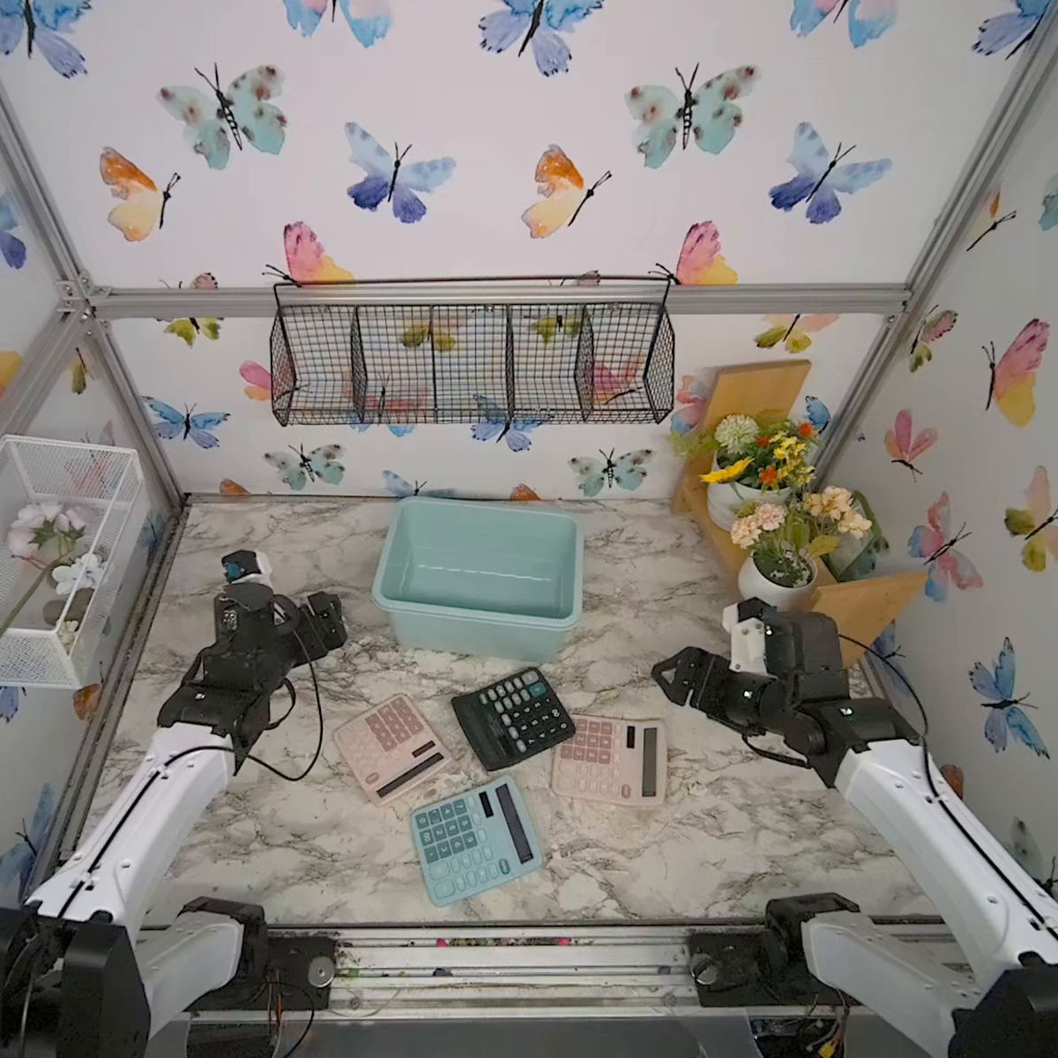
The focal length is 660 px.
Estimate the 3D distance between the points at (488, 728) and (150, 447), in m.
0.76
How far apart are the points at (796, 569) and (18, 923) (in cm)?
95.3
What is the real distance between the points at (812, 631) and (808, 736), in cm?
10.2
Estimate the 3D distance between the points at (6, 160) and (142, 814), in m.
0.80
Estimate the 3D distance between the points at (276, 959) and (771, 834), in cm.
62.6
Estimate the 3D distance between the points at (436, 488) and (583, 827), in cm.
65.7
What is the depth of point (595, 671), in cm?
101.1
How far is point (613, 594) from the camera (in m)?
1.10
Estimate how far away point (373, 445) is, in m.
1.17
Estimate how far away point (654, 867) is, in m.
0.83
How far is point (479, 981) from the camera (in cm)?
75.0
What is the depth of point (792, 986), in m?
0.69
